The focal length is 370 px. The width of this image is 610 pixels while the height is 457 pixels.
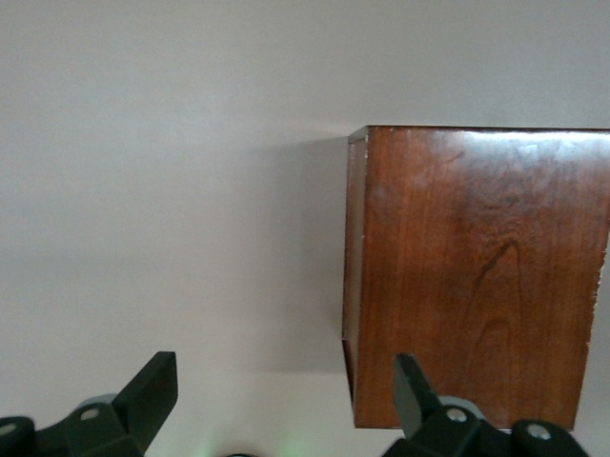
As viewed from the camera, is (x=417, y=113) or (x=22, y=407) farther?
(x=22, y=407)

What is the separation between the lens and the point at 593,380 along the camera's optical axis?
2.108 feet

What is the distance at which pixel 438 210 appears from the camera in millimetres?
380

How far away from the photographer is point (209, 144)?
57.9cm

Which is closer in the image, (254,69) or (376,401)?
(376,401)

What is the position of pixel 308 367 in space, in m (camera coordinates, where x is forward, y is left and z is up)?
(0.651, -0.001, -0.237)

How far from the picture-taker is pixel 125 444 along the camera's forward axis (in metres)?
0.085

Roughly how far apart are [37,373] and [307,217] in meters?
0.569

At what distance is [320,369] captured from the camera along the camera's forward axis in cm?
65.2

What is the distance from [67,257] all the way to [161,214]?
18.4 centimetres

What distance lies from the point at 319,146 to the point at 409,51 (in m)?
0.191

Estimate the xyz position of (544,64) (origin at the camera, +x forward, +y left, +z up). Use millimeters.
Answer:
(544, -352, 251)

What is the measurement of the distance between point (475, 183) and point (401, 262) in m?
0.109

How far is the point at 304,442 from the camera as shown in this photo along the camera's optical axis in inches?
26.88

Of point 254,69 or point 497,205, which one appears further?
point 254,69

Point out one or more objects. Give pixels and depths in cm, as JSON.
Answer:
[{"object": "box", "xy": [477, 276], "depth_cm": 39.3}]

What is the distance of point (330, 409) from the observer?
2.189ft

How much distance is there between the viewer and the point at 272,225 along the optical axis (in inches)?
23.71
